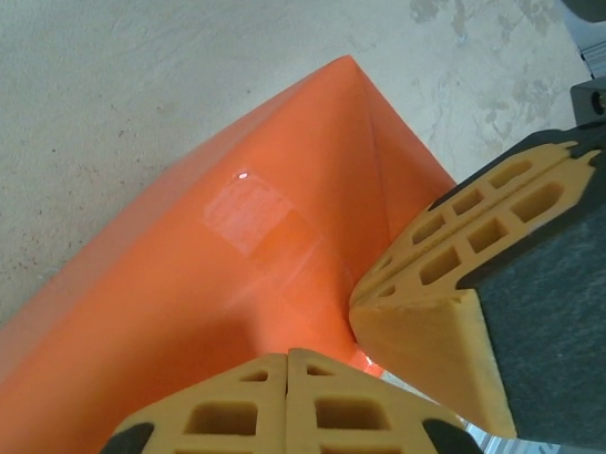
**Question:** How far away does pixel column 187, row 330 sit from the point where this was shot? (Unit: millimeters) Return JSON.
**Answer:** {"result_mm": 87}

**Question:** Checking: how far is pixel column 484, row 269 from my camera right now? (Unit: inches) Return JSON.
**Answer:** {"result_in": 3.3}

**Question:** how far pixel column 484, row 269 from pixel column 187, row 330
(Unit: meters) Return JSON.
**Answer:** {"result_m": 0.059}

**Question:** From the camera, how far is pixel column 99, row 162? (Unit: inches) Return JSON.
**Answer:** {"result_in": 8.8}

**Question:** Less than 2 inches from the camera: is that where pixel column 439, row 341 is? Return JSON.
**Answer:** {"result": false}

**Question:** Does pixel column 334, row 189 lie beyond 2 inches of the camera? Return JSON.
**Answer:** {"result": true}

